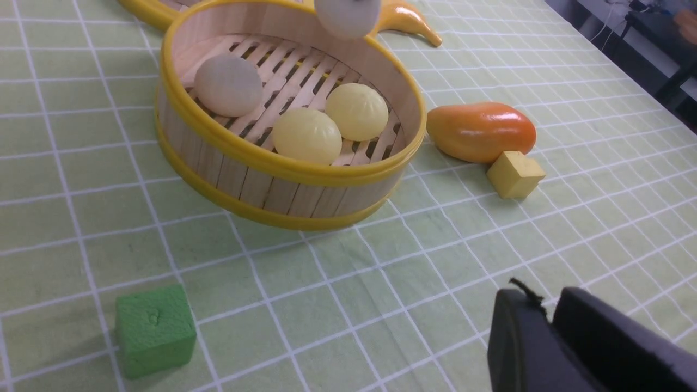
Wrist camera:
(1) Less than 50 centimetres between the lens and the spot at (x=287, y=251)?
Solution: Yes
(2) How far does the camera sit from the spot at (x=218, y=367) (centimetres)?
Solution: Approximately 29.3 centimetres
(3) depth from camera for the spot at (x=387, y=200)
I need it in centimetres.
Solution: Approximately 44.2 centimetres
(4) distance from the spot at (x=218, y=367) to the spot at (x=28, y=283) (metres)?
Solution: Approximately 0.119 metres
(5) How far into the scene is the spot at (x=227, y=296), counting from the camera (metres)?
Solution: Approximately 0.324 metres
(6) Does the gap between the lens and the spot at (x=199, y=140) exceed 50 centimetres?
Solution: No
